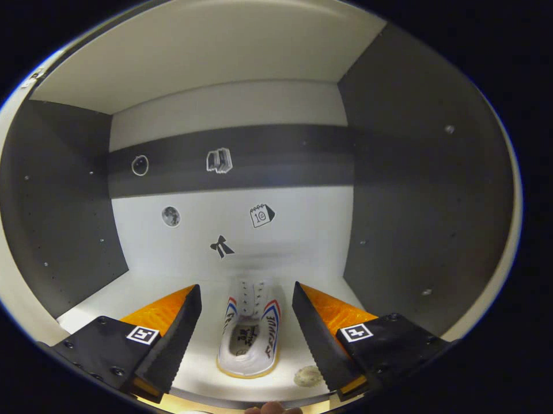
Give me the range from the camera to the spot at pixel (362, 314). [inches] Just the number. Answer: 3.4
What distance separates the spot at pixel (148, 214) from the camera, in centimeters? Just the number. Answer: 28.3
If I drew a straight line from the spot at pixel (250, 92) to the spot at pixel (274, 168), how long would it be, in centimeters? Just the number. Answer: 16.5
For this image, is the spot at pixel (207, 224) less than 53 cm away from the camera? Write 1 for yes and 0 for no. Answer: 1
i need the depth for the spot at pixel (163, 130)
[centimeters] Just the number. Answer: 25.7
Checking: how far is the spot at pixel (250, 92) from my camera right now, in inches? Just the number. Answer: 10.2
